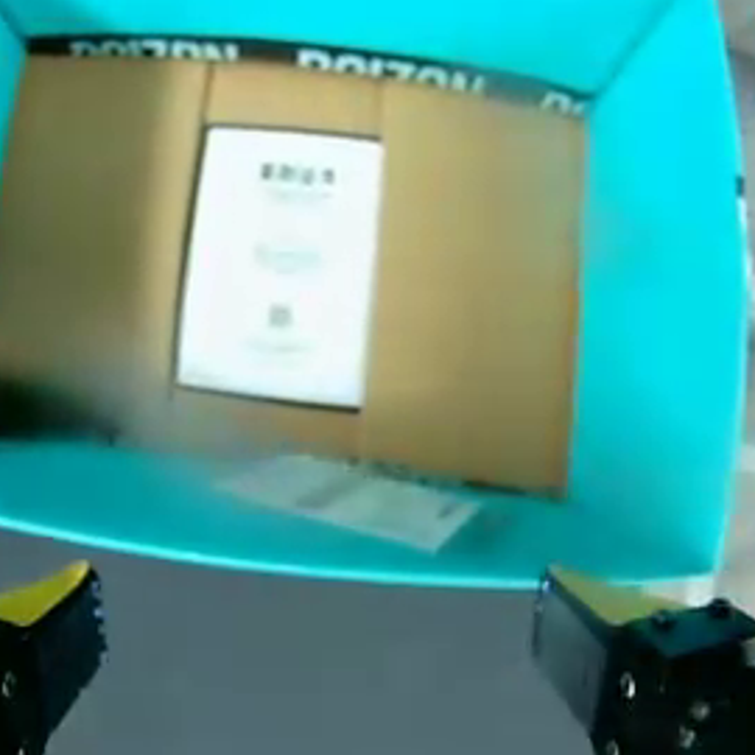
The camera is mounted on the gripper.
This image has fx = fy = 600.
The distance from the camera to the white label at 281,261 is 34.3 centimetres.
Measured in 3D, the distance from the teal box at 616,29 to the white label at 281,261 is 23.8 centimetres.
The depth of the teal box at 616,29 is 25.6 centimetres.
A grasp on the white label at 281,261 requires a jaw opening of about 11.1 centimetres.
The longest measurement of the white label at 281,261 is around 16.3 centimetres.
